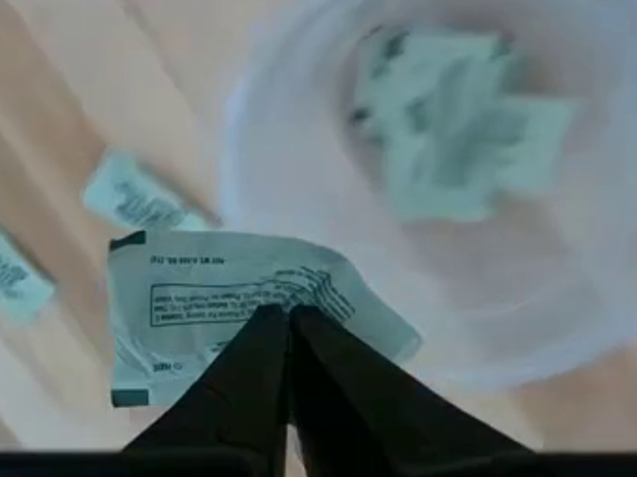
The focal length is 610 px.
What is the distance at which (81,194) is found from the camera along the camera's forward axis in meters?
0.263

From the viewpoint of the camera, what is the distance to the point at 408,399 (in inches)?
2.87

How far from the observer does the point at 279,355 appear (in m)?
0.085

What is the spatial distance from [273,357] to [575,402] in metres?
0.198

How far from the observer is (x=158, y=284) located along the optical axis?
0.108 meters

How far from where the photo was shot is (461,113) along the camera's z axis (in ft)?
0.685

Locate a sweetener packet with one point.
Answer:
(235, 308)

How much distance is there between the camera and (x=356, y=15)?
209 mm

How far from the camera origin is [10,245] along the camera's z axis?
0.930 ft

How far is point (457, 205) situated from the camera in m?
0.223

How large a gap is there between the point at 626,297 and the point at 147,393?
0.181 m

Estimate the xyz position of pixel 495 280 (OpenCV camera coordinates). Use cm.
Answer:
(6.4, 1.6, 23.4)

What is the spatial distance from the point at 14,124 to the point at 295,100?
0.132 meters

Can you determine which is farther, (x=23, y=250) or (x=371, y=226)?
(x=23, y=250)

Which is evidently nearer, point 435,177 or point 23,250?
point 435,177

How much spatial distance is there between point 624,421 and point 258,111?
0.593 feet

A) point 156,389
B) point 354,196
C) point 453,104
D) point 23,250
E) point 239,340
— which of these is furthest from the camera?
point 23,250

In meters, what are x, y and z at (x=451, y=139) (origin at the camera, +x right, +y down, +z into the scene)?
(0.044, -0.033, 0.212)
